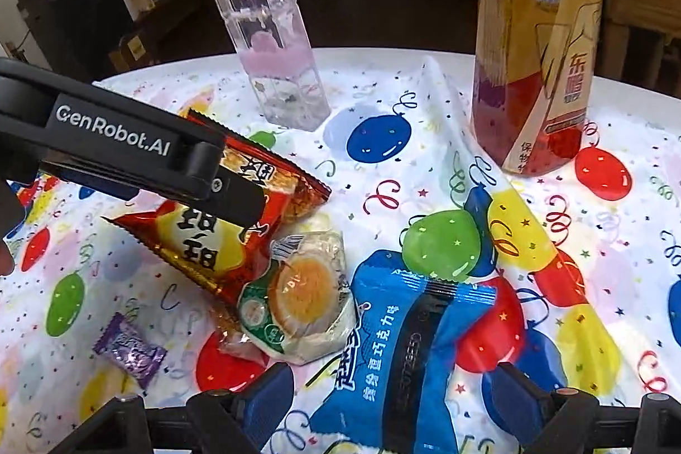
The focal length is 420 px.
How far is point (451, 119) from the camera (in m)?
0.257
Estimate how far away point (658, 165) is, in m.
0.244
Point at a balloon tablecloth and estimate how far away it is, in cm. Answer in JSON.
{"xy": [397, 133], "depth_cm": 28.5}
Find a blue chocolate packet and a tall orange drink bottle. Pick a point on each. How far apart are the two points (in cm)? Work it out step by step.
Blue chocolate packet: pixel (409, 355), depth ~ 16.8 cm
Tall orange drink bottle: pixel (537, 43), depth ~ 17.3 cm
Offset in the image plane ~ 15.8 cm
Depth offset = 17.3 - 16.8 = 0.5 cm
Straight-line distance = sqrt(offset in the image plane**2 + depth offset**2) = sqrt(15.8**2 + 0.5**2) = 15.8 cm
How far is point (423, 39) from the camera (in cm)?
166.1
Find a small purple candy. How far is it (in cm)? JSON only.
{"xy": [129, 344], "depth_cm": 20.7}
